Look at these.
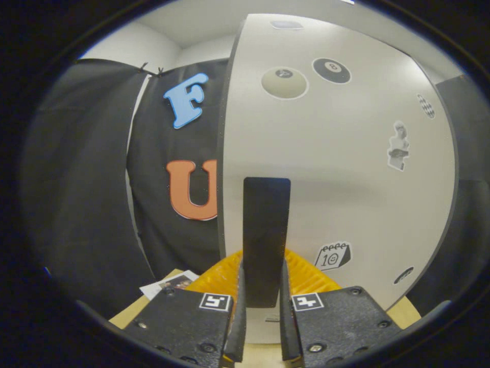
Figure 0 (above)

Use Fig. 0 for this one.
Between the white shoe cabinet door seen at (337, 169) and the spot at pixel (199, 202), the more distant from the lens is the spot at pixel (199, 202).
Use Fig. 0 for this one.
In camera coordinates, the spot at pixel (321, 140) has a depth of 13.6 cm.
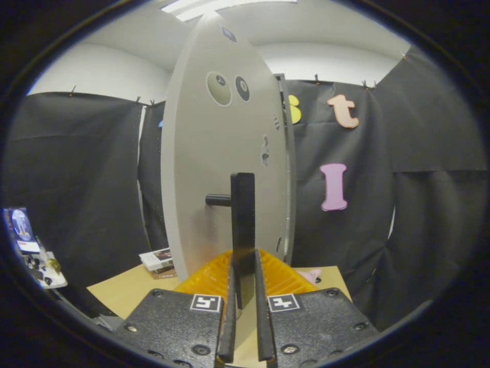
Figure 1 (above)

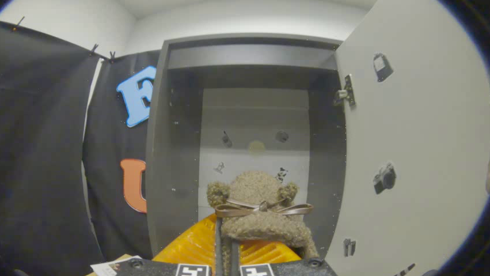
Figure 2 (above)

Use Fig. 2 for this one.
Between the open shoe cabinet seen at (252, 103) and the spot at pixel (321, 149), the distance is 26.0 cm.
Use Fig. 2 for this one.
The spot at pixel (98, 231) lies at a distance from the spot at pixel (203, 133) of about 92.0 cm.
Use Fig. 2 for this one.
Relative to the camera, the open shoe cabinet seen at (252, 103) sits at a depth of 56.5 cm.
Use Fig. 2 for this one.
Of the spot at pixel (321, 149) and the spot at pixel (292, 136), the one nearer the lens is the spot at pixel (321, 149).
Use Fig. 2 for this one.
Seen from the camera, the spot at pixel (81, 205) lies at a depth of 61.8 cm.
